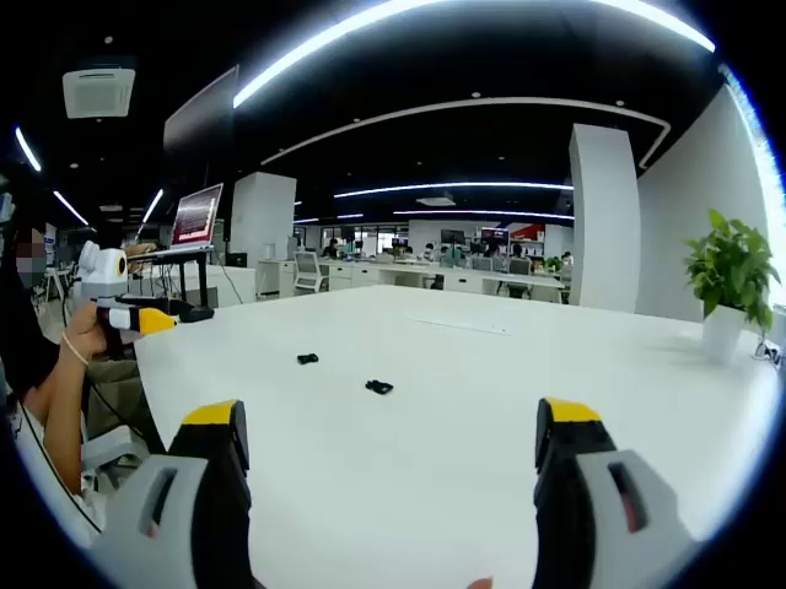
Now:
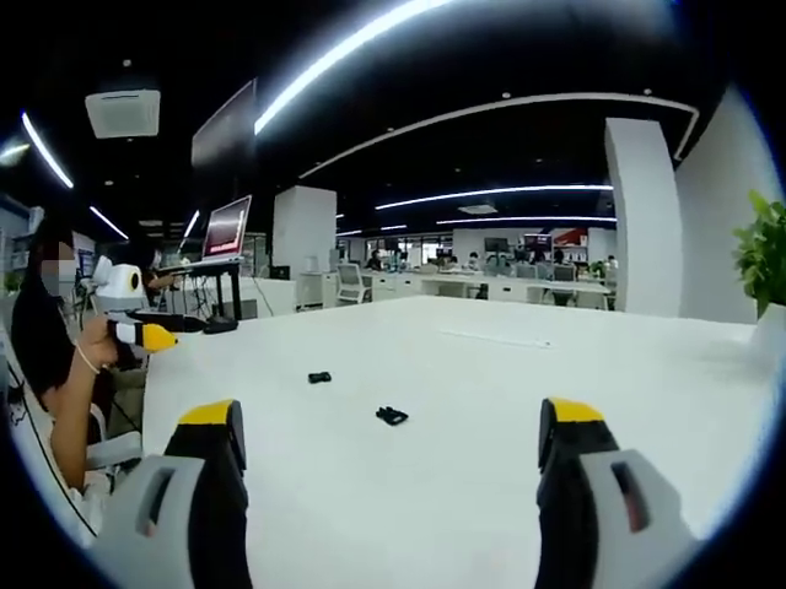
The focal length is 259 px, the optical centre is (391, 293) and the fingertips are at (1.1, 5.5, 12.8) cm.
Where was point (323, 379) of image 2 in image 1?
[311, 360]
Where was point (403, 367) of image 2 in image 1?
[381, 349]
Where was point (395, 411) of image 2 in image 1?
[384, 384]
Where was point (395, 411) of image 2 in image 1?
[384, 384]
